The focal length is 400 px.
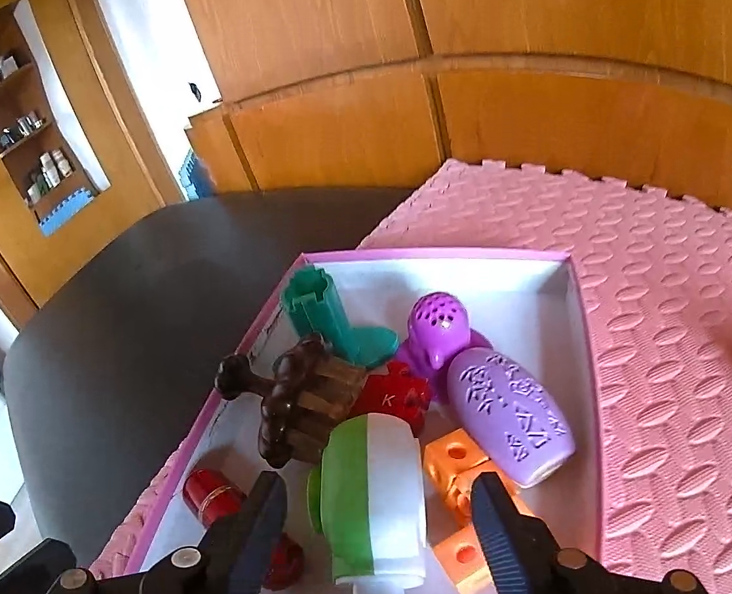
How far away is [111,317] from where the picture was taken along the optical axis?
47.3cm

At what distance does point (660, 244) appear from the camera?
0.26 metres

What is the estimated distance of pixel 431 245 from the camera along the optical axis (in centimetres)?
31.9

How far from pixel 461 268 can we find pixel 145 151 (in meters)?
1.92

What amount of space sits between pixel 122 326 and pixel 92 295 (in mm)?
231

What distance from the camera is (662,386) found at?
173mm

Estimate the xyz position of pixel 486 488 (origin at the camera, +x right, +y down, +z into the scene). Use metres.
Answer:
(0.032, 0.050, 0.095)

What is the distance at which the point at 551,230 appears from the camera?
30.2 cm

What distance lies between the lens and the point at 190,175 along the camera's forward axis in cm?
86.8

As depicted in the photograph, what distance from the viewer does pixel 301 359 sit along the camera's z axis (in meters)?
0.16

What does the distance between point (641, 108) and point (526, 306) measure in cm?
26.9

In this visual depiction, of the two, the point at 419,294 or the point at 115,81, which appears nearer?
the point at 419,294

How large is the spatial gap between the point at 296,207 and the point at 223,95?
27.3 cm

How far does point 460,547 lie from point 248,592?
0.274 ft

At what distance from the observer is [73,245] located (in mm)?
1450

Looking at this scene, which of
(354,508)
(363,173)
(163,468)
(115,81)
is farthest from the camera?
(115,81)

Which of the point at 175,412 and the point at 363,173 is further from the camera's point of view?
the point at 363,173

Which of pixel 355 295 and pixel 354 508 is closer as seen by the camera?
pixel 354 508

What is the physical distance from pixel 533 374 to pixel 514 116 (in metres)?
0.32

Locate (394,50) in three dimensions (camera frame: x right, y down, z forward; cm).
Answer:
(3.0, -29.5, 41.3)

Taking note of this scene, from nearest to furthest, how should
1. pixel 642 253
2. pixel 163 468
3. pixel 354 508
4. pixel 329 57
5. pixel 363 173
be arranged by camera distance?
pixel 354 508, pixel 163 468, pixel 642 253, pixel 329 57, pixel 363 173

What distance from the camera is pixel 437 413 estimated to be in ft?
0.63

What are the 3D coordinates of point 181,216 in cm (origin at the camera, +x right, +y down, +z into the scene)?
(-35.6, -17.0, 72.5)
